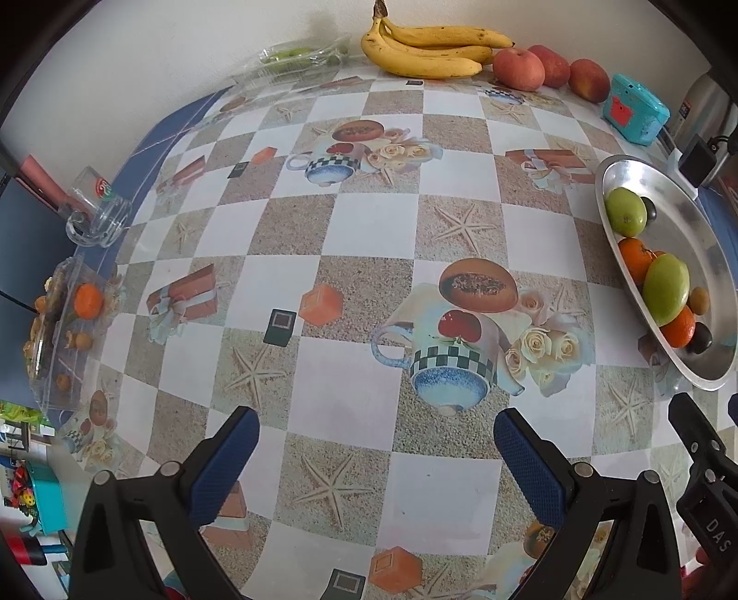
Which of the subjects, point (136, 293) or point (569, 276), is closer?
point (569, 276)

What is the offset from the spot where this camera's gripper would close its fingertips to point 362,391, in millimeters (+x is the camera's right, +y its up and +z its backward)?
(-6, -4, -32)

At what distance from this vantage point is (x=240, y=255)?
0.208 meters

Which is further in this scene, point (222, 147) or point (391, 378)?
point (222, 147)

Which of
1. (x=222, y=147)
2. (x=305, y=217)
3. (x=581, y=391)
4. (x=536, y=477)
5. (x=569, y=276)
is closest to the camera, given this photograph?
(x=536, y=477)

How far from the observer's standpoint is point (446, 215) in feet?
0.629

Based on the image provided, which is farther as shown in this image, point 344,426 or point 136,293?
point 136,293

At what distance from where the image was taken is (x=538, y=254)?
17.3 centimetres

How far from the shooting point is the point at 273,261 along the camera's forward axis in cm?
20.0

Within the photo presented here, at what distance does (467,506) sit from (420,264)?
0.154 m

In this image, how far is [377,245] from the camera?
0.191 m

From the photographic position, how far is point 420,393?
0.515 feet

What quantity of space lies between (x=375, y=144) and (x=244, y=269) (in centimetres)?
16.3

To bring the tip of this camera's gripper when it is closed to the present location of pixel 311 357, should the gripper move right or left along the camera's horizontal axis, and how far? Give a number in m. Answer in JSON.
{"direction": "left", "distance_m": 0.038}

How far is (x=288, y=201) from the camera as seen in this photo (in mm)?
218

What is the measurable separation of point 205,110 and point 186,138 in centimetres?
12.2

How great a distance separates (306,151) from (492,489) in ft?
1.036

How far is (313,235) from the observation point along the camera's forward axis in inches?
7.95

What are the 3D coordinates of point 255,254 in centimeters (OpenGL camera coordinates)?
(-9.3, 5.6, -20.5)

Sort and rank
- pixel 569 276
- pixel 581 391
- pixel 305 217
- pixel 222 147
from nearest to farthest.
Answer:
pixel 581 391, pixel 569 276, pixel 305 217, pixel 222 147

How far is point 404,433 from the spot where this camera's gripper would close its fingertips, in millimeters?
38

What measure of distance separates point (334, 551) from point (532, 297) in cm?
20.4

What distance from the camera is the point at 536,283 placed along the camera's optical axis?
0.167m

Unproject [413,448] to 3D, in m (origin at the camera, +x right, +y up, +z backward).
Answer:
(0.023, -0.070, -0.148)

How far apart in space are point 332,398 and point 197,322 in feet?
0.420

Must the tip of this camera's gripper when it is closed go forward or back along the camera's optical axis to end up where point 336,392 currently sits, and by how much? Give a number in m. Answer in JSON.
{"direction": "forward", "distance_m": 0.033}

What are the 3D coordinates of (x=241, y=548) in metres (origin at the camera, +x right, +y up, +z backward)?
(-0.092, -0.155, -0.135)
